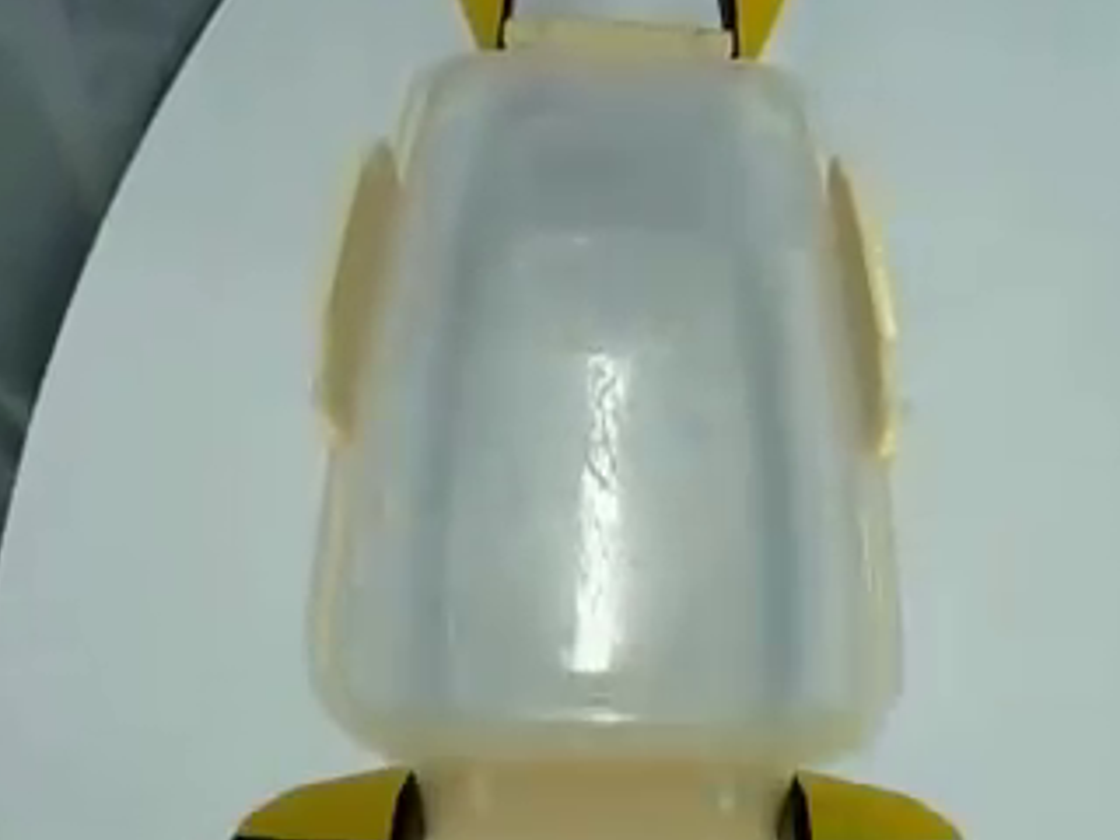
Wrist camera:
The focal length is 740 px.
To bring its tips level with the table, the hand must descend 7.5 centimeters.
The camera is 21.4 centimeters above the table.
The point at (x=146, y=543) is 0.0 centimeters above the table.
